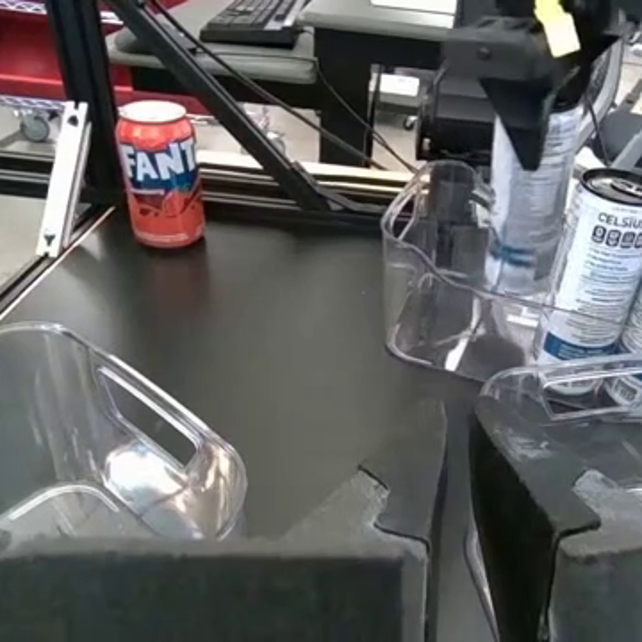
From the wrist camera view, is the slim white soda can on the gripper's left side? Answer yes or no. No.
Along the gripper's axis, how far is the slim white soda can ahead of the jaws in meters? 0.310 m.
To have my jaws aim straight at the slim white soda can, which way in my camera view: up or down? Up.
